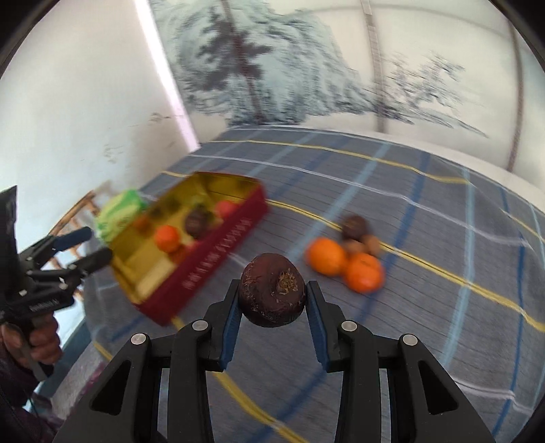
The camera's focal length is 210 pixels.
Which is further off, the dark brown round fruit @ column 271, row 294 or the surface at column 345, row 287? the surface at column 345, row 287
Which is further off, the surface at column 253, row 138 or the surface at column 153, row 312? the surface at column 253, row 138
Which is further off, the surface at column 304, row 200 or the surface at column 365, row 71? the surface at column 365, row 71
